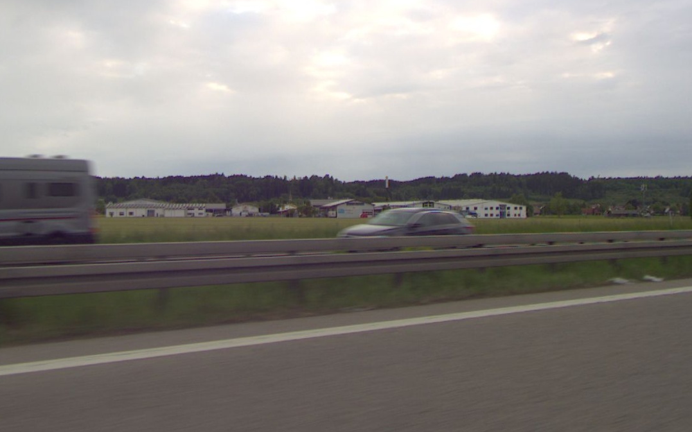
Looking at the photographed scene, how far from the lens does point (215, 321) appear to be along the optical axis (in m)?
7.28

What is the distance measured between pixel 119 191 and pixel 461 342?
12.1 metres

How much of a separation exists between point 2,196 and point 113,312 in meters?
9.81

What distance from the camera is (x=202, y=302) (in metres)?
7.94

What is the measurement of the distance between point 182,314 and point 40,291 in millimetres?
1649

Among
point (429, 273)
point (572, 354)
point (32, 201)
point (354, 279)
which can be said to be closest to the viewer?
point (572, 354)

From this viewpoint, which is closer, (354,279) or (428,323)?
(428,323)

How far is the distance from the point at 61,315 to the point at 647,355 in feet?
19.7

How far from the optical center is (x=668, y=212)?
4981 centimetres

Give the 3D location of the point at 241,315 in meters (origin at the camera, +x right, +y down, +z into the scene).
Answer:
(-1.26, 1.15, 7.54)

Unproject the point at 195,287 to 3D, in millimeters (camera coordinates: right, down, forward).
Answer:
(-1971, 912, 8106)

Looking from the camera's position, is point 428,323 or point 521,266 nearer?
point 428,323

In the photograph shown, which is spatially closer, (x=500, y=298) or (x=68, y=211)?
(x=500, y=298)

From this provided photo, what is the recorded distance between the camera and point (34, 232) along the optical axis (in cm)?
1497

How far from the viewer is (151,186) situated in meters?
17.1

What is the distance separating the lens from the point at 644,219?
51.1m

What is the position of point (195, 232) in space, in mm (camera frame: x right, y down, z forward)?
(-6294, 679, 25719)

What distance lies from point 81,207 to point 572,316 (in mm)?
12053

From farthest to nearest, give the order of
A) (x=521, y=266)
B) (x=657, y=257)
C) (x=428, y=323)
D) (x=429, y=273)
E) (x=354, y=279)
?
1. (x=657, y=257)
2. (x=521, y=266)
3. (x=429, y=273)
4. (x=354, y=279)
5. (x=428, y=323)

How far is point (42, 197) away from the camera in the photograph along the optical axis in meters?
15.4

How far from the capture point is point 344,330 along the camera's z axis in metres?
7.19

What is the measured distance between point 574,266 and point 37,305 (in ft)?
32.4

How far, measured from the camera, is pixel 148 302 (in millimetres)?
7425
